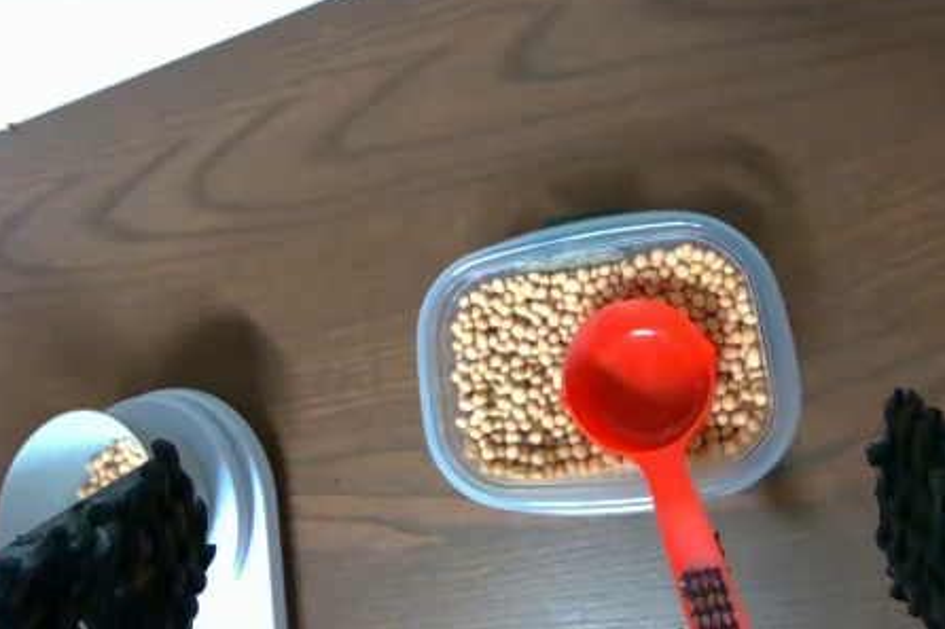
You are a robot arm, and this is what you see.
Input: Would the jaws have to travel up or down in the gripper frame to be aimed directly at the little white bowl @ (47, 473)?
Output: Down.
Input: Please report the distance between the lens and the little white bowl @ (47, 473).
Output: 15.2 inches.
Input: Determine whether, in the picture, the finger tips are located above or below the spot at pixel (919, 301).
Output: Below.
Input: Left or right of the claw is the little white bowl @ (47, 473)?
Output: Left.
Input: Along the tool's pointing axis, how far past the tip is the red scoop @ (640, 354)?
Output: 7.2 inches.
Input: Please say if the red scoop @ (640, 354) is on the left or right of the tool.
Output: Right.
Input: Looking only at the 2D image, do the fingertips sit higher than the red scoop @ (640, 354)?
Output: No.
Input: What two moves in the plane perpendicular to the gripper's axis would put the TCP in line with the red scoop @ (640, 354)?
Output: 2.1 inches to the right, then 3.8 inches down.
